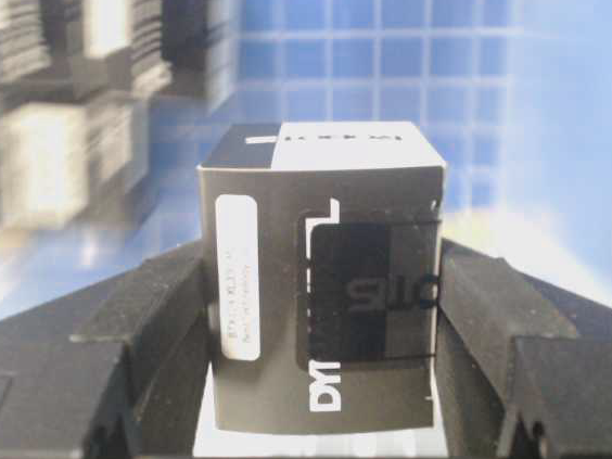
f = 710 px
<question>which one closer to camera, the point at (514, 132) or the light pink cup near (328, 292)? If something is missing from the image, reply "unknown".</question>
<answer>unknown</answer>
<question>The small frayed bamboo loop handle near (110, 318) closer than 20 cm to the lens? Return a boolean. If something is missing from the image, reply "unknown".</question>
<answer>unknown</answer>
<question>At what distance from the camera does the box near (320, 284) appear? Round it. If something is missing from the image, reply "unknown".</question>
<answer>approximately 13 cm</answer>
